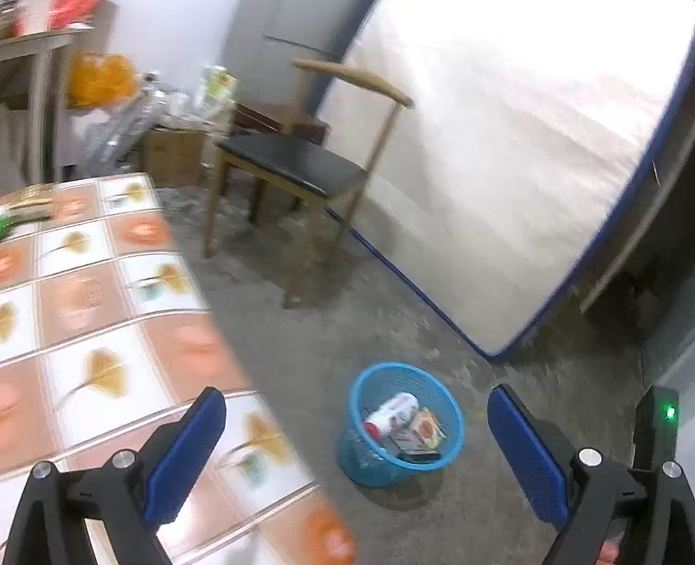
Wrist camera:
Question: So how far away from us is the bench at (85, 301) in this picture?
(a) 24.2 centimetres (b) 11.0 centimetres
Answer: a

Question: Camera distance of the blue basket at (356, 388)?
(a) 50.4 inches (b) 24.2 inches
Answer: b

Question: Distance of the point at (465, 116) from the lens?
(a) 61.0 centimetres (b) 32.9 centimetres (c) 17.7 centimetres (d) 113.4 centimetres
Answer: d

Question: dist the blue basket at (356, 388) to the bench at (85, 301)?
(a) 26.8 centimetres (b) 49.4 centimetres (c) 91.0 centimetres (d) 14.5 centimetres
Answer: b

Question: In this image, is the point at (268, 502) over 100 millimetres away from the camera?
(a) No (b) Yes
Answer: b

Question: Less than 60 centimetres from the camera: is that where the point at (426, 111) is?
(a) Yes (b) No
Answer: b

